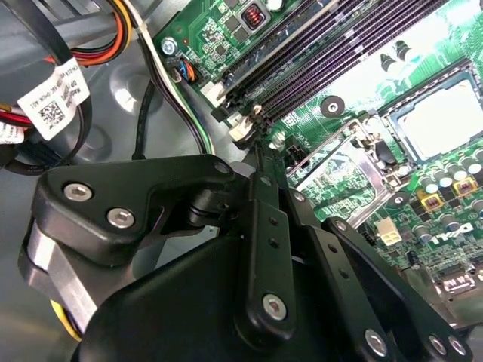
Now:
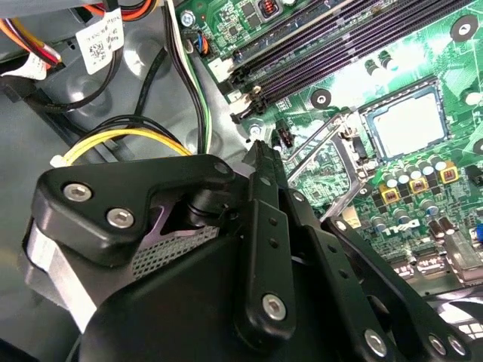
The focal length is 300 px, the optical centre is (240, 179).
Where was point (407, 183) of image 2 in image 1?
[451, 186]
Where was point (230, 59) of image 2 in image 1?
[220, 83]
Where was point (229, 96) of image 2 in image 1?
[228, 120]
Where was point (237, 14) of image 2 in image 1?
[221, 31]
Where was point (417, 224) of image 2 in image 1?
[470, 228]
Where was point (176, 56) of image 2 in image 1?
[164, 87]
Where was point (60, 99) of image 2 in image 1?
[62, 149]
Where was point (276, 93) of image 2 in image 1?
[280, 109]
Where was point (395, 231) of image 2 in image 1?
[444, 238]
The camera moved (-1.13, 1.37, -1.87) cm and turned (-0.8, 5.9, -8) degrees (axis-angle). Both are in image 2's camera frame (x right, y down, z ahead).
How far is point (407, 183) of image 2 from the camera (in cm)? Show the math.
In image 1: (451, 186)
Lens distortion: small
Corrected for the turn = (451, 186) rotated by (0.8, -5.9, 8) degrees = (405, 207)
Disparity in y = 207 - 183 = 24 px
Pixels from centre = 207 - 179 = 28 px
Depth = (focal length * move down - pixels from centre * move ahead) / disparity = (300 * 1.37 - 28 * (-1.87)) / 24 = (411 - (-52.36)) / 24 = 463.36 / 24 = 19.3 cm
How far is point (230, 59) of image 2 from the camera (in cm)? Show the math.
In image 1: (220, 83)
Lens distortion: small
Corrected for the turn = (220, 83) rotated by (0.8, -5.9, 8) degrees = (203, 73)
Disparity in x = 203 - 230 = -27 px
Pixels from centre = 203 - 240 = -37 px
Depth = (focal length * move right - pixels from centre * move ahead) / disparity = (300 * (-1.13) - (-37) * (-1.87)) / (-27) = (-339 - 69.19) / (-27) = -408.19 / (-27) = 15.1 cm
